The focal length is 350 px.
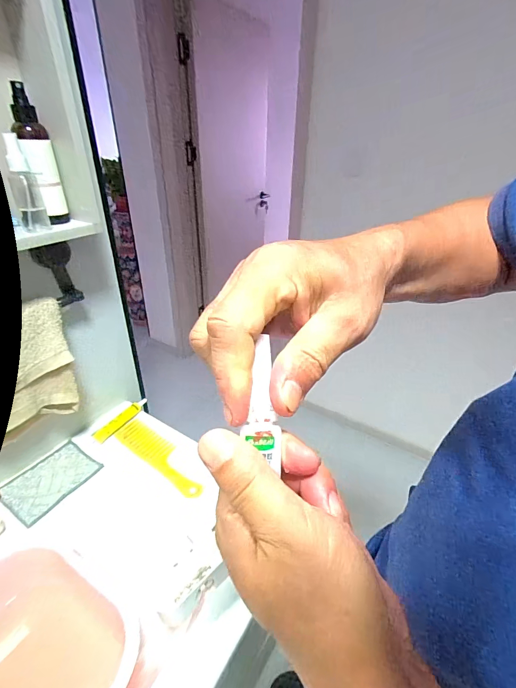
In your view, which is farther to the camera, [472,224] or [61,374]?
[61,374]

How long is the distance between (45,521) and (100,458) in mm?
132

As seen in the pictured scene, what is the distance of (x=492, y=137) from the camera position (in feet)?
1.221

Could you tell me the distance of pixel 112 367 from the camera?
76.4cm

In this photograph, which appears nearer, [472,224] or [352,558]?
[352,558]

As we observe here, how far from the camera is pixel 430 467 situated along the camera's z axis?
301mm

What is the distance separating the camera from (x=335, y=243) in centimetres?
20.2

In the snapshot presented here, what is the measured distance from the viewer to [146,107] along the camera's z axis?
135.1 centimetres

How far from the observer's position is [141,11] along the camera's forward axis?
90.7 cm

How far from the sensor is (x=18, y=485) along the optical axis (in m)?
0.605

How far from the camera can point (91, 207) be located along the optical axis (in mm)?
525

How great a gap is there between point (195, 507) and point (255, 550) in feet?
1.607

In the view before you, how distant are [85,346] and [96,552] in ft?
1.250

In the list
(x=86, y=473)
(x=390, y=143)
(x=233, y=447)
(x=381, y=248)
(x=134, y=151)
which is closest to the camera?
(x=233, y=447)

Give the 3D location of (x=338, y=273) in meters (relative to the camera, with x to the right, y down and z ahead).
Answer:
(0.043, -0.037, 0.185)

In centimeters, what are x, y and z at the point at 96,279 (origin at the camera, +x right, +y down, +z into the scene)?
(-31.2, -12.5, 68.3)

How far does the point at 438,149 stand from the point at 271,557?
440mm

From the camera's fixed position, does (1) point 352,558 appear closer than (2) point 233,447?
Yes

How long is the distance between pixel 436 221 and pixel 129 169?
191.1cm

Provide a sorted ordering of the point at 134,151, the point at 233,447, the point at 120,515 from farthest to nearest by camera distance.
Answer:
the point at 134,151
the point at 120,515
the point at 233,447

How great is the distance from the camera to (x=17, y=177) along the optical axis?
0.441 metres

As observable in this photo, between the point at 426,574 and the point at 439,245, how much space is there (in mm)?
244

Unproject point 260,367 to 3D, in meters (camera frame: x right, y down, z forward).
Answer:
(0.001, 0.012, 0.178)
